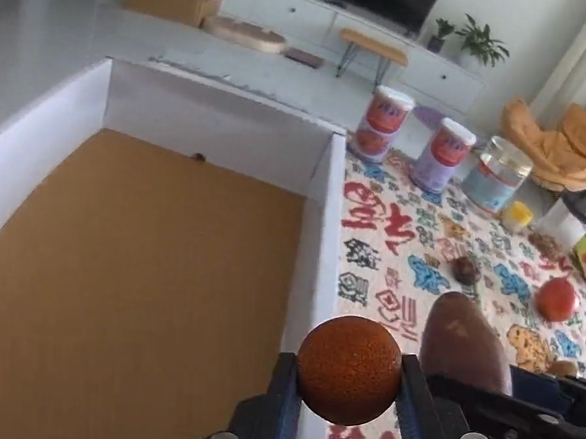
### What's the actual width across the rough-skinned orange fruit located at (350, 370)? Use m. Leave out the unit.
0.029

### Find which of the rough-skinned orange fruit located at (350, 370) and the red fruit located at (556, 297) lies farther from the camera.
red fruit

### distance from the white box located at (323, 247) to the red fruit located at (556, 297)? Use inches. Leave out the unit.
15.9

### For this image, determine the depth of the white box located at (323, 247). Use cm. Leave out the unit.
30.0

